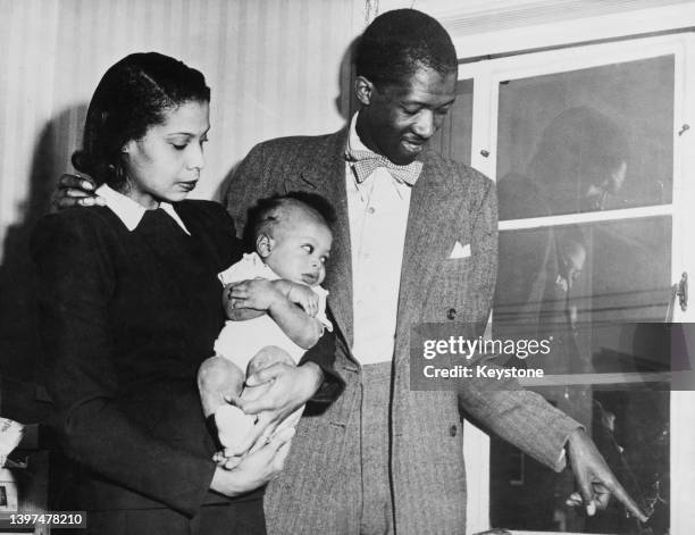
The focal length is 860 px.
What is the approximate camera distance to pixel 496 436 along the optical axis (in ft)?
5.73

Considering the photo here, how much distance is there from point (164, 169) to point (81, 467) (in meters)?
0.43

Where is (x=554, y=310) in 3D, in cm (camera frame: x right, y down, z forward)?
(43, 9, 179)

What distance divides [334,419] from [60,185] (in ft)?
1.95

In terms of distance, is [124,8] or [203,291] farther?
[124,8]

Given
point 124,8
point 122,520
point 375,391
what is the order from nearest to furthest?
point 122,520 → point 375,391 → point 124,8

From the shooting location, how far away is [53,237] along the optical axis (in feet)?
3.82

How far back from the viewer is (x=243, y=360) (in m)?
1.23

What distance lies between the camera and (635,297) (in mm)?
1722

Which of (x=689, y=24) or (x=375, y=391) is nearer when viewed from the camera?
(x=375, y=391)

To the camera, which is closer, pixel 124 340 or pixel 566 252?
pixel 124 340

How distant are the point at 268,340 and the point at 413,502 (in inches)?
16.7

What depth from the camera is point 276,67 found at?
2010 mm

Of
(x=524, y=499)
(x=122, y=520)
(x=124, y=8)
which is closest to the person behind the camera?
(x=122, y=520)

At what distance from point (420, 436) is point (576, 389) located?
1.36 ft

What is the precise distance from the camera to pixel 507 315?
182 centimetres

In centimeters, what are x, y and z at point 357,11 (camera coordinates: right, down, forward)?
(2, -57, 193)

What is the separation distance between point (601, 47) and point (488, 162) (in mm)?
344

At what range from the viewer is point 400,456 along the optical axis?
1474 mm

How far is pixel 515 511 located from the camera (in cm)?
179

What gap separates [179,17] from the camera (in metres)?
2.09

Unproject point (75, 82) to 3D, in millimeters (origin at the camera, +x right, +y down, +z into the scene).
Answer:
(-672, -457, 2129)

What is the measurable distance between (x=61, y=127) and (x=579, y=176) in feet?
4.07
